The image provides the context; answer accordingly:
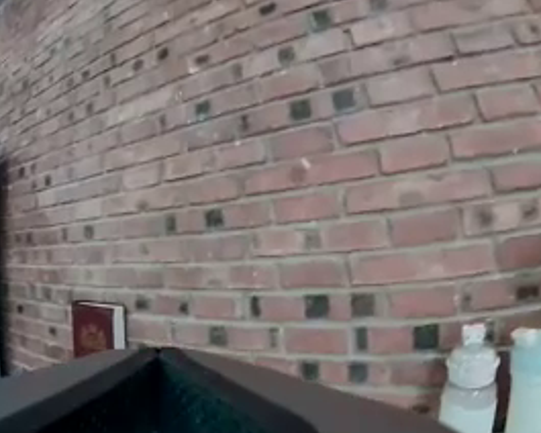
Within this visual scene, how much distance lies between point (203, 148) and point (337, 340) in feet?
1.45

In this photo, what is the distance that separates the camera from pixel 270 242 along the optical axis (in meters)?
0.58

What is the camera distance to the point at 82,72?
2.388ft

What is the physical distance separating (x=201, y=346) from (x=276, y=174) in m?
0.37

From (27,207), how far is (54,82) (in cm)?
43.0

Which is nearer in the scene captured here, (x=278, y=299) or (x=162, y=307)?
(x=278, y=299)

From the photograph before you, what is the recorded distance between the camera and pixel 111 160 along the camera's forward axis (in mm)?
684

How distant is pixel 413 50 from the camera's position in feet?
1.70

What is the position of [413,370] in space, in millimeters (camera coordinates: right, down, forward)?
(248, 250, 504)

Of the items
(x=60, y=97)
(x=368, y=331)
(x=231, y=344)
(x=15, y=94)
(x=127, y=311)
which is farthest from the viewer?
(x=15, y=94)

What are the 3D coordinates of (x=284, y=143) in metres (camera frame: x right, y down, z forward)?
(0.029, -0.132, 0.574)

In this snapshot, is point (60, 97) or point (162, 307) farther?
point (60, 97)

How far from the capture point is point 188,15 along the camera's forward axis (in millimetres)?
636

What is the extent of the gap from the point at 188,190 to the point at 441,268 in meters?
0.48

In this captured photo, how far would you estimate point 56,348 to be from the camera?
2.345 feet

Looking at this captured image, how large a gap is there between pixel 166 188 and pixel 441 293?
548mm

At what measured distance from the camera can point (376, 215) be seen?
53.2cm

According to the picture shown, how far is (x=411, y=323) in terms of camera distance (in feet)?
1.67

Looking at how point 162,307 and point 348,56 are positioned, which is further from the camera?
point 162,307

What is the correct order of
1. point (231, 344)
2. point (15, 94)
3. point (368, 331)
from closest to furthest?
point (368, 331) → point (231, 344) → point (15, 94)

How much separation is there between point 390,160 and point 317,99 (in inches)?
6.56

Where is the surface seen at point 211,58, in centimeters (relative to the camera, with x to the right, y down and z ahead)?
(-11.3, -34.5, 61.9)

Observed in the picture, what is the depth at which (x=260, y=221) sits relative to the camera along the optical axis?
0.58 m
